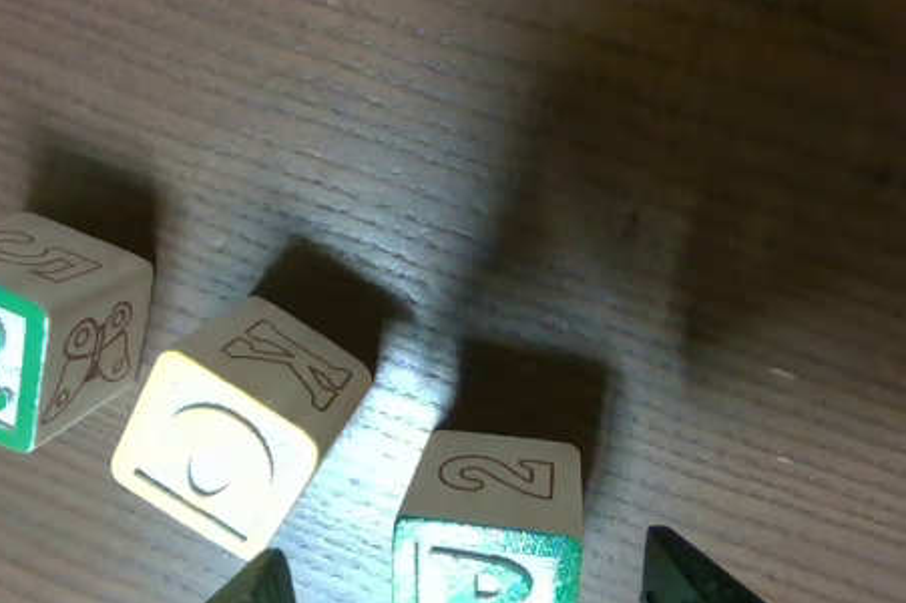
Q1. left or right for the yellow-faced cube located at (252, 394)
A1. left

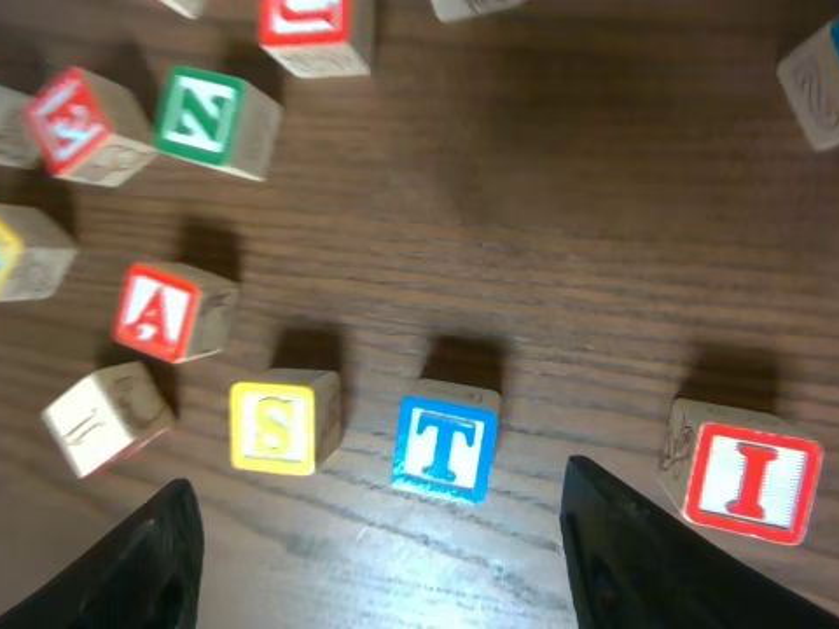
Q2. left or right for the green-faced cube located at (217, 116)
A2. left

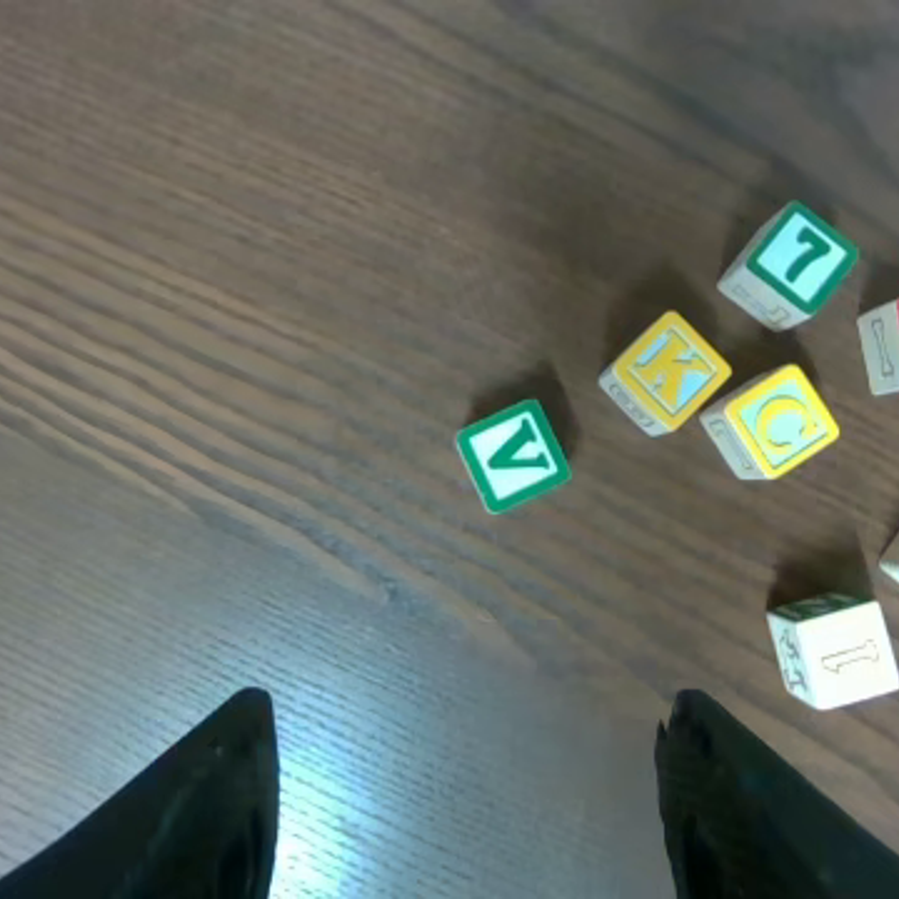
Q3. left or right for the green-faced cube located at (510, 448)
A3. right

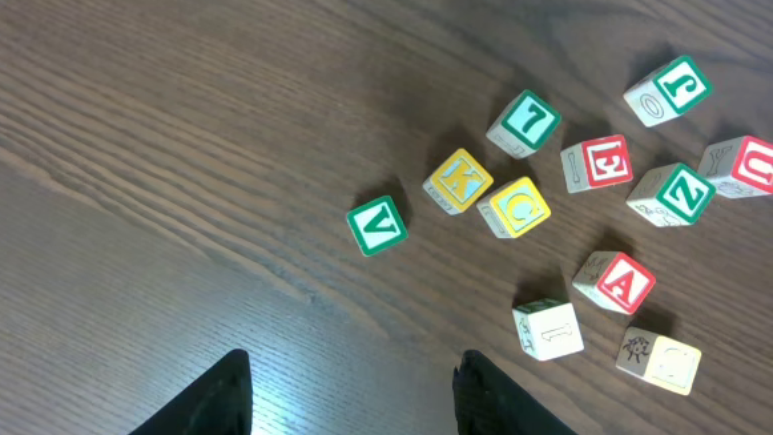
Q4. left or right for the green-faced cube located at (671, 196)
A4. right

